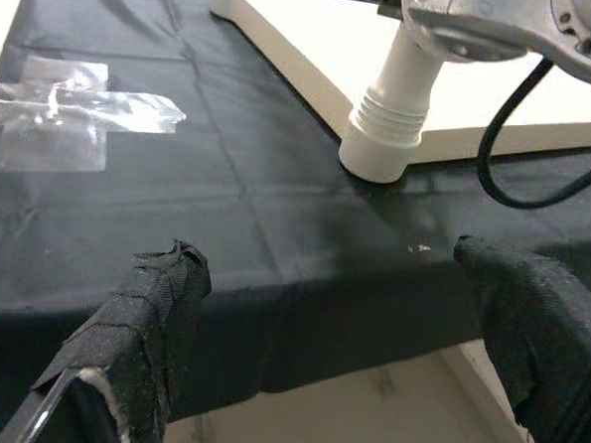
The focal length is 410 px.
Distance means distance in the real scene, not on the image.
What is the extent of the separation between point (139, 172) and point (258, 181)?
8.1cm

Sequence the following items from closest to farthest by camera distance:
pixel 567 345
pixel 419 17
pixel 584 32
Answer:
pixel 567 345, pixel 584 32, pixel 419 17

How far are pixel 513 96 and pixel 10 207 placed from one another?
0.283 metres

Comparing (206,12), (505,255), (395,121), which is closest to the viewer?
(505,255)

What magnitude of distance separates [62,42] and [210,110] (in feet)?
0.509

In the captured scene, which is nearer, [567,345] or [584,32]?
[567,345]

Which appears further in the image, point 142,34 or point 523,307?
point 142,34

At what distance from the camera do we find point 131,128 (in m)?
0.298

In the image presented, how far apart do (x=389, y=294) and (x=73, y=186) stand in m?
0.208

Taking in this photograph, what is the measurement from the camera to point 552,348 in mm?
66

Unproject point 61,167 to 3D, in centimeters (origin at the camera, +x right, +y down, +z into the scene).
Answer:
(-14.4, -3.3, 24.9)

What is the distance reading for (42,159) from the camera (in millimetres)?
249

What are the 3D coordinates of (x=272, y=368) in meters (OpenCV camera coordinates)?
(-0.014, 0.094, 0.255)

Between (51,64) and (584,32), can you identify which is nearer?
(584,32)

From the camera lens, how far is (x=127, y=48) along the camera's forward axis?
398mm

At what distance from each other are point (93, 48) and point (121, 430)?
403 millimetres

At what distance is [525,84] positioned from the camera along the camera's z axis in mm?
210

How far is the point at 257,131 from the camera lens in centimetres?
34.8

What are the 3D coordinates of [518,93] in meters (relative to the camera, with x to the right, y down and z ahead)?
(0.125, -0.071, 0.217)

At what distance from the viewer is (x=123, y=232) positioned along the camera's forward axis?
8.86 inches

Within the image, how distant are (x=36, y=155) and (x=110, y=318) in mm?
230

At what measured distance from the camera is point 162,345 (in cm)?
7.4

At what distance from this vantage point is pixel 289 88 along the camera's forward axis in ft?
1.410
